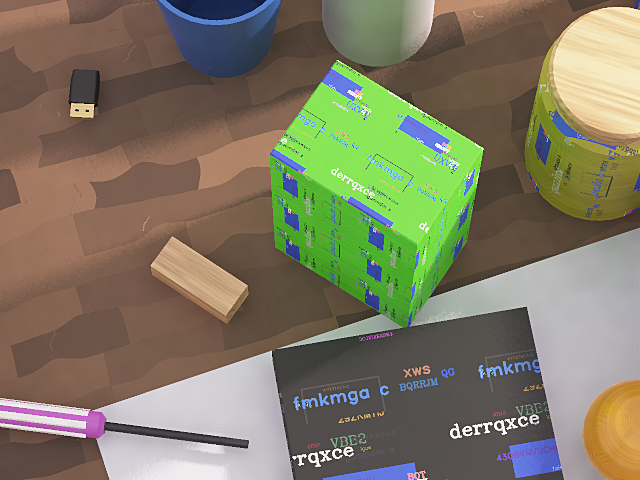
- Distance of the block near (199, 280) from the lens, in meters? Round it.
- Roughly 1.4 m
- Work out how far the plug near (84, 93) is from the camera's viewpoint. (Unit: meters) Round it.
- Roughly 1.4 m
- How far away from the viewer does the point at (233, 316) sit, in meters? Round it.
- Roughly 1.4 m
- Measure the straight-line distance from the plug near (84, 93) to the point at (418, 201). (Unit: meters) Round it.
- Roughly 0.3 m
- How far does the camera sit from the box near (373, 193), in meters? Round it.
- Roughly 1.2 m
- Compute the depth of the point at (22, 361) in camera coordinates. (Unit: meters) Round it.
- Roughly 1.4 m
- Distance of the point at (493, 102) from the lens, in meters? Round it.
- Roughly 1.4 m
